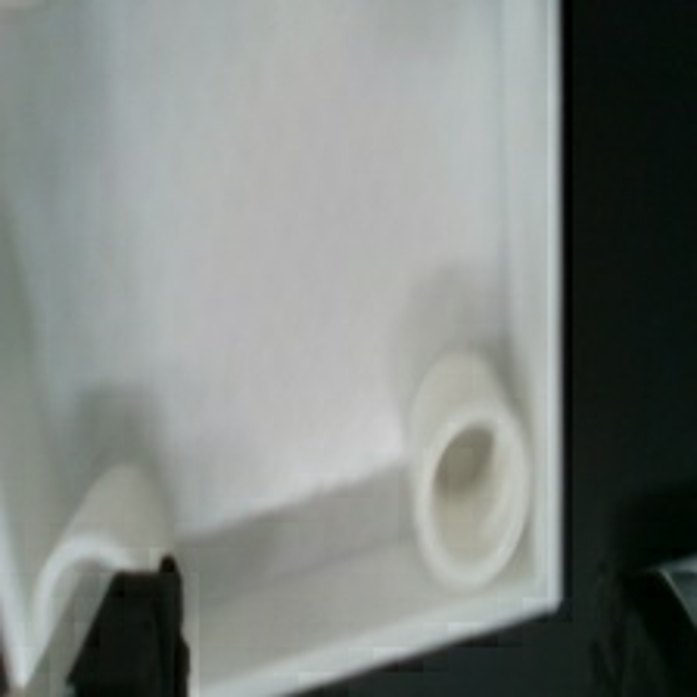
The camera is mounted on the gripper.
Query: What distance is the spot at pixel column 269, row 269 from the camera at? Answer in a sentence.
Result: The depth of the spot at pixel column 269, row 269 is 6.2 inches.
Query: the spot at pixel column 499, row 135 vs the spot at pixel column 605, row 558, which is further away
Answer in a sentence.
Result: For the spot at pixel column 499, row 135 versus the spot at pixel column 605, row 558, the deeper object is the spot at pixel column 605, row 558.
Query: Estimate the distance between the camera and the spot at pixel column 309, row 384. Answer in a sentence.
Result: The spot at pixel column 309, row 384 lies at roughly 6.5 inches from the camera.
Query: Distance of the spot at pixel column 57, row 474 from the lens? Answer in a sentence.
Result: Seen from the camera, the spot at pixel column 57, row 474 lies at a depth of 6.4 inches.
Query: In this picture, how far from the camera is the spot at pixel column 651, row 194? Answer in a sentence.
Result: The distance between the lens and the spot at pixel column 651, row 194 is 6.4 inches.
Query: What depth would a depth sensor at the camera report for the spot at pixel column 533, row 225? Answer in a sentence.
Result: The distance between the camera and the spot at pixel column 533, row 225 comes out to 6.2 inches.
